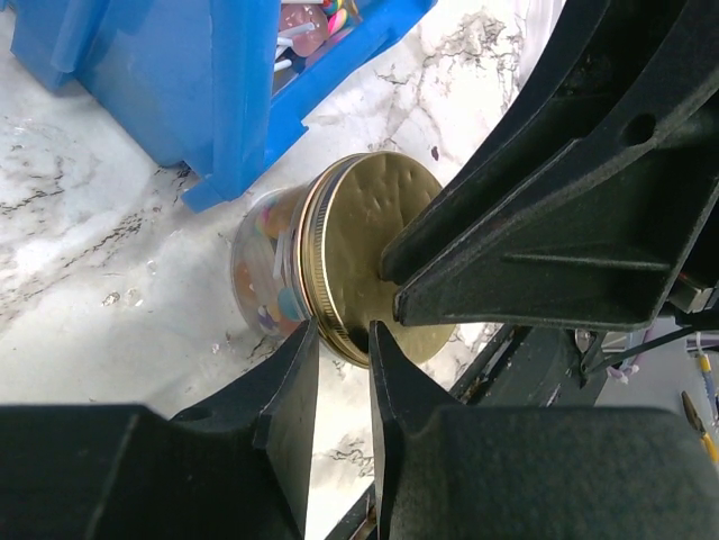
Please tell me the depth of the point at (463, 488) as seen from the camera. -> 1.4 in
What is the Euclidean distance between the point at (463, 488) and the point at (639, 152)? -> 4.1 in
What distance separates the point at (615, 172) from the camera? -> 4.3 in
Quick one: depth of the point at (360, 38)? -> 6.9 in
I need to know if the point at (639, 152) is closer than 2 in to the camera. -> No
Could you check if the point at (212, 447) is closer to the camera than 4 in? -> Yes
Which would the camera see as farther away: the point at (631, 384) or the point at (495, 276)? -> The point at (631, 384)
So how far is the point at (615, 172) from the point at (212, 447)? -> 4.4 in
